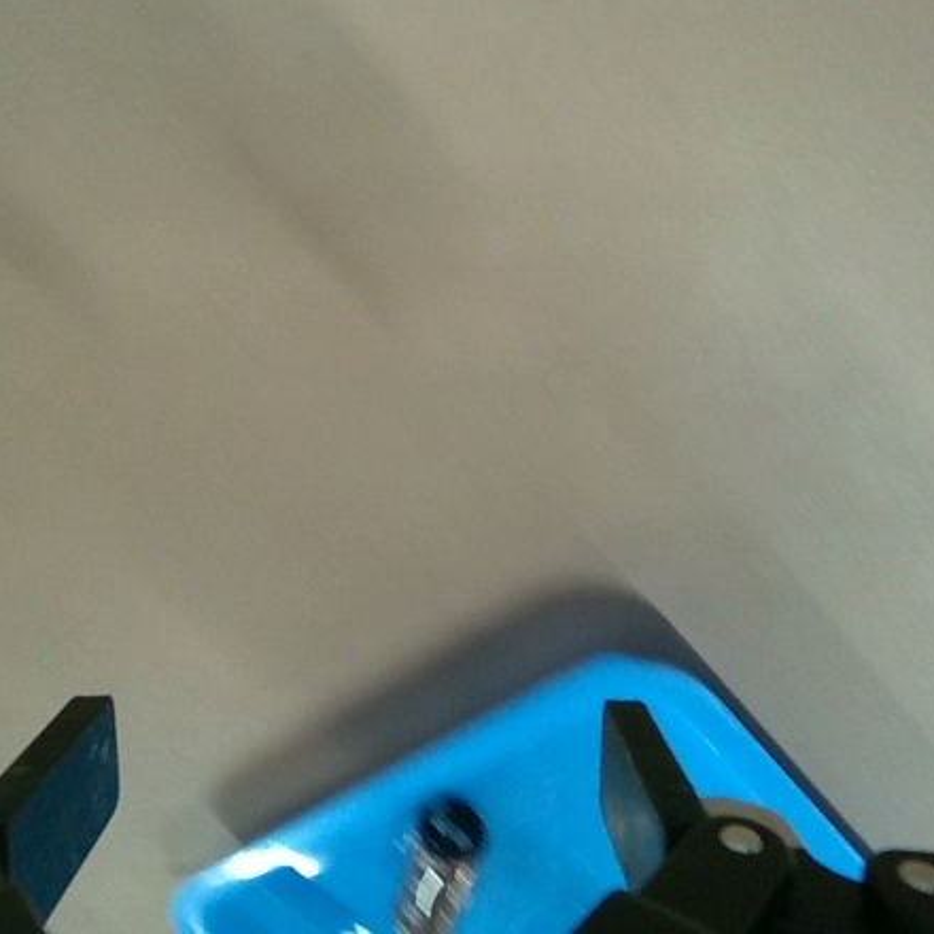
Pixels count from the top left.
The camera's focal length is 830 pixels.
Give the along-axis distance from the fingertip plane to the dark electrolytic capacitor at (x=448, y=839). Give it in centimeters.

15.2 cm.

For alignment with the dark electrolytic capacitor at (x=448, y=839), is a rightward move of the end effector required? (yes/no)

Yes.

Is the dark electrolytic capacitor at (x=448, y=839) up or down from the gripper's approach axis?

Down.

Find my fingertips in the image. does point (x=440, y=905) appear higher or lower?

Lower.

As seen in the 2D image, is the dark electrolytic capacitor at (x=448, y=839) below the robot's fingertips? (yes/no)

Yes.

